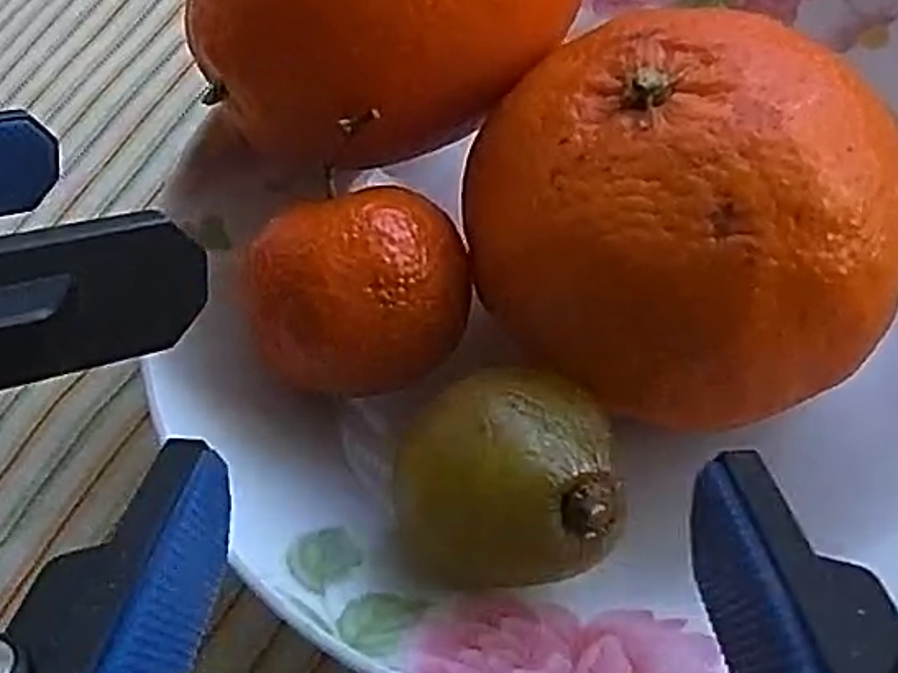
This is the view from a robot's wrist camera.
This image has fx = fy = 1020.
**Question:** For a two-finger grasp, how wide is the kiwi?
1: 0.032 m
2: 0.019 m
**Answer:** 1

